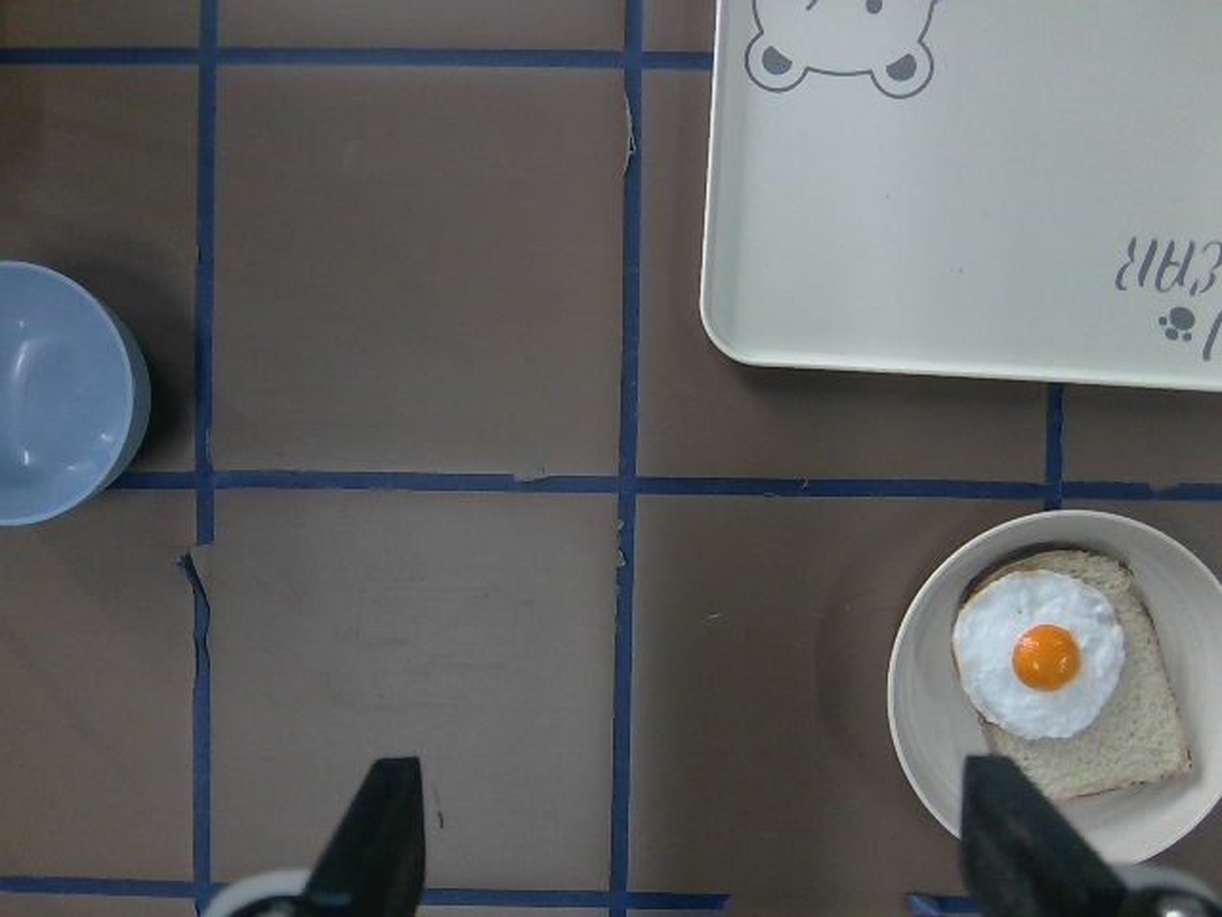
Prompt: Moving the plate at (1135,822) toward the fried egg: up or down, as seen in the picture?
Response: Up.

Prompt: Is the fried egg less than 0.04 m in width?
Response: No.

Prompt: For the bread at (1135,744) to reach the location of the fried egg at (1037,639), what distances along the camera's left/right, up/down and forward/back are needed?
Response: 0.06 m to the left, then 0.06 m up, then 0.01 m back.

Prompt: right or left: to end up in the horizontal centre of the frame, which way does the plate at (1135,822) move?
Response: Left.

